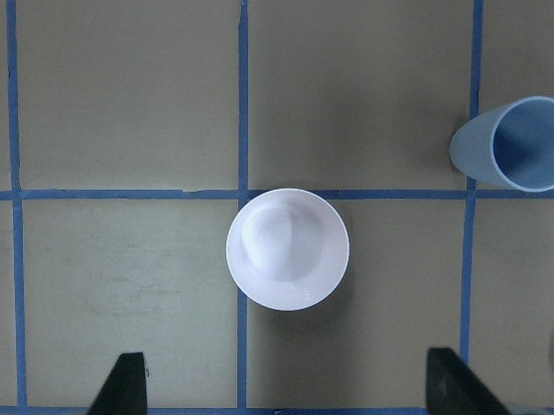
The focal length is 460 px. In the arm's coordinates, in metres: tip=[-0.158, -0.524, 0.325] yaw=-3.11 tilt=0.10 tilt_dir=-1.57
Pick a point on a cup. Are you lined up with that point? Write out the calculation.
Cup: at (509, 146)
Going straight down, the gripper lands at: (260, 243)
Gap right in the picture ≈ 0.252 m
Gap up in the picture ≈ 0.098 m
Picture right, in the arm's axes = (cos(yaw), sin(yaw)) = (cos(-3.11), sin(-3.11)) = (-1.000, -0.032)
Picture up, in the arm's axes = (-sin(yaw), cos(yaw)) = (0.032, -1.000)
Move = gap right * picture right + gap up * picture up = 0.252 * (-1.000, -0.032) + 0.098 * (0.032, -1.000) = (-0.249, -0.106) m
Target = tip + move = (-0.158, -0.524) + (-0.249, -0.106) = (-0.407, -0.630) m
Length of the move = sqrt((-0.249)^2 + (-0.106)^2) = 0.271 m
Lined up (within 0.02 m)? 0.271 >= 0.02, so no
